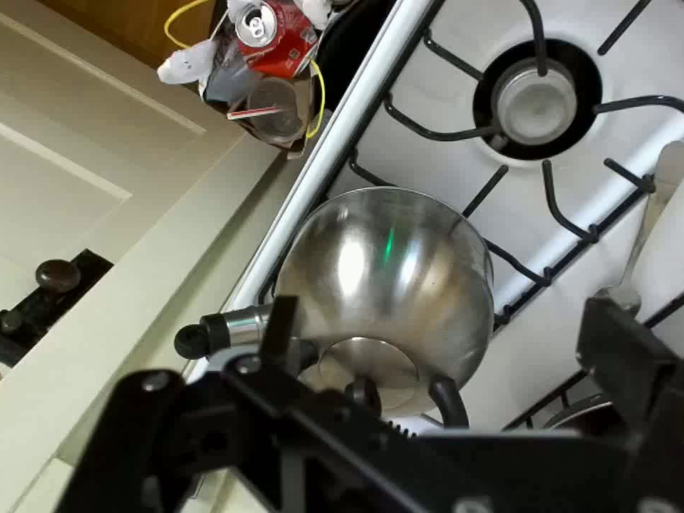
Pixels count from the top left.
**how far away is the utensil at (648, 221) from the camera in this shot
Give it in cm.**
44.6 cm

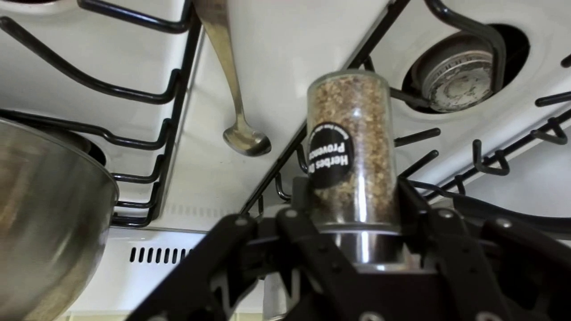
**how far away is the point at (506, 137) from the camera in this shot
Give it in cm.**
36.1 cm

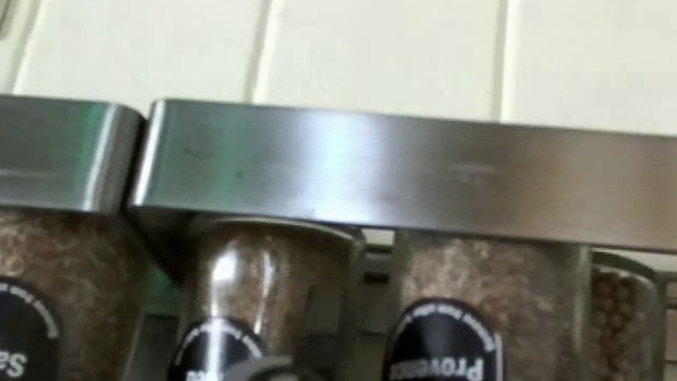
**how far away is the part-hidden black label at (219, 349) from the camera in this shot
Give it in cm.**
17.2 cm

